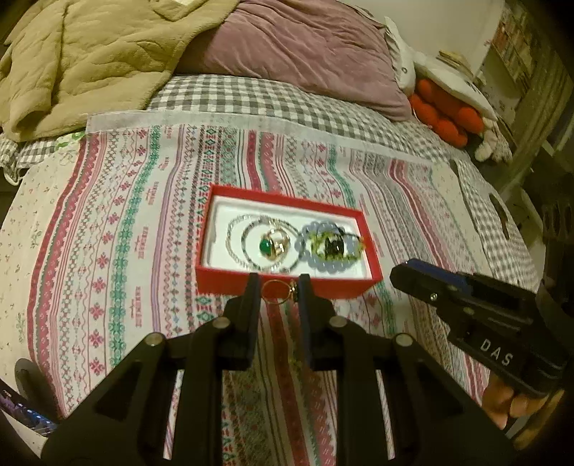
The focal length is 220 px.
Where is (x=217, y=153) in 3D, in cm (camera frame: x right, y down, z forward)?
(-9.7, -11.7, 33.3)

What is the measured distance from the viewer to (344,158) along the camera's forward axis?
1.302 feet

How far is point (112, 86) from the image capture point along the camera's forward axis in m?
0.297

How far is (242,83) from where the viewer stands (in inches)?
16.47

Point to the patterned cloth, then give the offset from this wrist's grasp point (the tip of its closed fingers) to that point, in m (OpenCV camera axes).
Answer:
[107, 251], offset (-0.186, -0.007, 0.058)

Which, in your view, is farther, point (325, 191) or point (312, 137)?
point (312, 137)

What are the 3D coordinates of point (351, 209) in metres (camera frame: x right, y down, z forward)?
(0.088, -0.019, 0.255)

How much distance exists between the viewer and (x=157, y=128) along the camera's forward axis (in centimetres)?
28.8

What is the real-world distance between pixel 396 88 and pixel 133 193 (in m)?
0.877

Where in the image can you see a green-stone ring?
(267,245)

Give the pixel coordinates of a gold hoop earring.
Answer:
[275,291]

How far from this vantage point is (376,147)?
0.435 meters

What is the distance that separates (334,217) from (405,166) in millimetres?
329

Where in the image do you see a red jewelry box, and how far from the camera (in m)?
(229,277), 0.172 m

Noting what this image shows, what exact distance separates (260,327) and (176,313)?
0.082 metres

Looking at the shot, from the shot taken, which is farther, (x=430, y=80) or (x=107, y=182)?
(x=430, y=80)

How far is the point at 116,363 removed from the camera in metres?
0.133

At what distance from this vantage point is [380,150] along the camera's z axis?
43.4 cm

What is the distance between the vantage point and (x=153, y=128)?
0.287 metres

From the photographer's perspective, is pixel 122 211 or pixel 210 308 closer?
pixel 210 308

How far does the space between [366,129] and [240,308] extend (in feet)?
1.678
